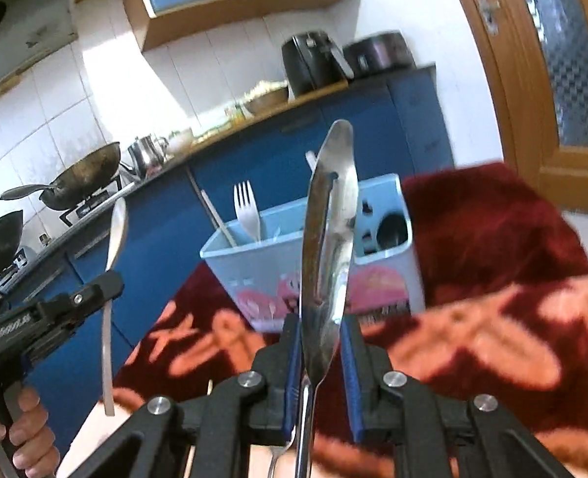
Relative to the camera, the spot at (86,289) sits at a depth of 17 cm.
The distance from the camera to the spot at (133,95) is 100 cm.
Taking the spot at (369,290) as the reference, the spot at (453,101) is farther away by 98 cm.
Between the spot at (405,40) and the spot at (196,272), the more distant from the lens is the spot at (405,40).
From the spot at (196,272) to the spot at (405,40) it is 147 cm.
